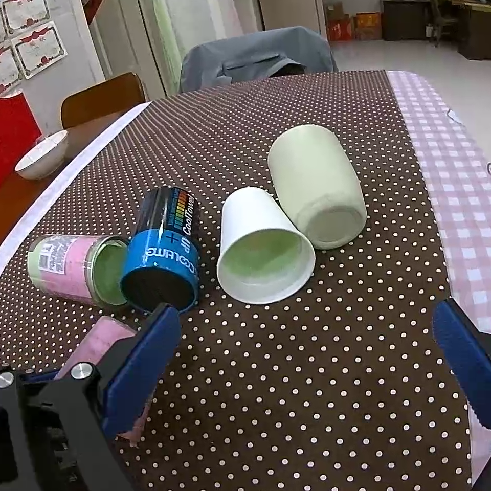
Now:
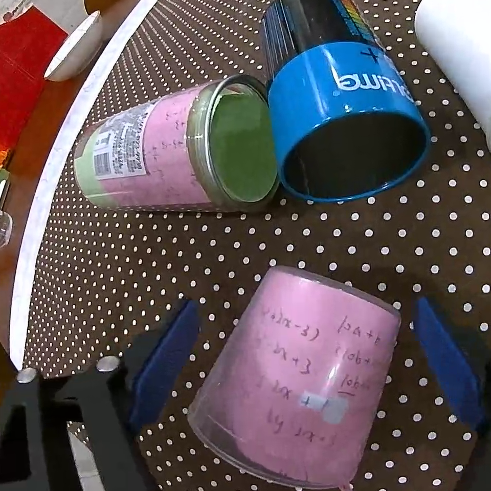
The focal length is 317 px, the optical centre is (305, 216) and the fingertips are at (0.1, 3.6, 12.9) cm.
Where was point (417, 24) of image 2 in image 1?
[223, 212]
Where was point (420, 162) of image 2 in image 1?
[195, 300]
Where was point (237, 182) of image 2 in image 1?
[106, 292]
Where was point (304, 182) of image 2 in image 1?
[139, 300]
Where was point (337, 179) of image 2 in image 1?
[153, 301]
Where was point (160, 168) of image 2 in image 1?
[71, 273]
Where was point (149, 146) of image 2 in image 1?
[68, 260]
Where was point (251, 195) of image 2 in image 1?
[113, 301]
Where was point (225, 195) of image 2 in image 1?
[99, 298]
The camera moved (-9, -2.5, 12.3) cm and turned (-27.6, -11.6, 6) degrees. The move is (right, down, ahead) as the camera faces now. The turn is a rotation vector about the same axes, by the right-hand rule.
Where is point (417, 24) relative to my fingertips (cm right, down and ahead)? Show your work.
Match in image 1: (223, 212)
Lens distortion: too large to triangulate
Estimated depth ≈ 14.5 cm
Right of the camera ≈ 6.2 cm
Down from the camera ≈ -10.7 cm
From the fingertips = (right, down, depth) - fingertips = (6.2, -10.7, 14.5) - (0.1, 3.6, 12.9) = (6.1, -14.3, 1.6) cm
Is that point where the fingertips would close? no
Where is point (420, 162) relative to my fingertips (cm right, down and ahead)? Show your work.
Match in image 1: (195, 300)
Lens distortion: too large to triangulate
Estimated depth ≈ 13.9 cm
Right of the camera ≈ 5.3 cm
Down from the camera ≈ -2.5 cm
From the fingertips = (right, down, depth) - fingertips = (5.3, -2.5, 13.9) - (0.1, 3.6, 12.9) = (5.2, -6.1, 1.0) cm
Is that point where the fingertips would close? no
